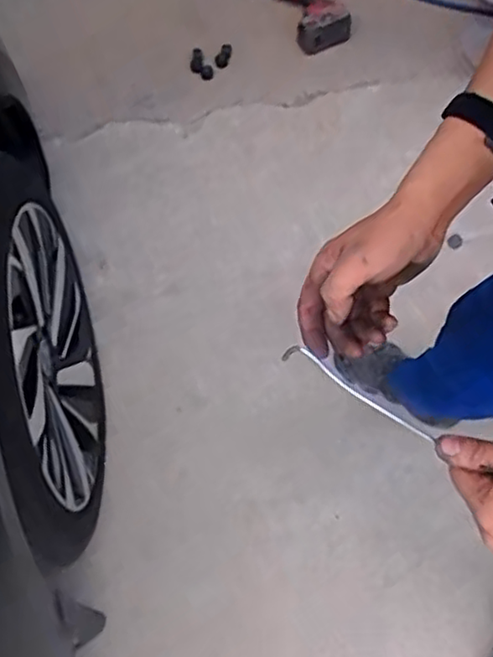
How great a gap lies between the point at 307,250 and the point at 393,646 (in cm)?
77.9

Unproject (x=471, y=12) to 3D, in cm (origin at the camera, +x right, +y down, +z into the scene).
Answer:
(51.4, -72.3, 152.5)

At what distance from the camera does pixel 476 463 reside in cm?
46.1

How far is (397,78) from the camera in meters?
1.54

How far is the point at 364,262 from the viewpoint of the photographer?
498 millimetres

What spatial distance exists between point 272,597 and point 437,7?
133.6 centimetres

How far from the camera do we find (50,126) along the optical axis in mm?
1417

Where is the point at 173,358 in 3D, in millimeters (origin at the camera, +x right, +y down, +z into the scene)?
(-152, 61, 1379)

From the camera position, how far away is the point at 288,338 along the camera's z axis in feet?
4.49

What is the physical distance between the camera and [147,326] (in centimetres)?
140.0

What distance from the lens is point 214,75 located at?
1529 millimetres

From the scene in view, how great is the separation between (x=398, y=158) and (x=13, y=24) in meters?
0.94

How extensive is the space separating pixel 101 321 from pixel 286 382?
1.332ft

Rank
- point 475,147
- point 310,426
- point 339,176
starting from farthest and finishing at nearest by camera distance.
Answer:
point 339,176 → point 310,426 → point 475,147

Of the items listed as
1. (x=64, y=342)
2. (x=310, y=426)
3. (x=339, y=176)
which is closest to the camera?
(x=64, y=342)

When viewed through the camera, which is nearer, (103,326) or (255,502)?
(255,502)

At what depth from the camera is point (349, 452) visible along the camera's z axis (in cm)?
129.2

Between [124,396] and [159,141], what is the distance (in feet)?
1.87

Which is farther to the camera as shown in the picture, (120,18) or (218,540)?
(120,18)

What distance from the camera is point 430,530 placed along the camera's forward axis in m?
1.23

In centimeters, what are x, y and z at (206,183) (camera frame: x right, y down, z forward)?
(-8.8, -32.2, 147.6)

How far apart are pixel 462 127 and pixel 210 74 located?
114.3 cm

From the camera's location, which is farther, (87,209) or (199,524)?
(87,209)
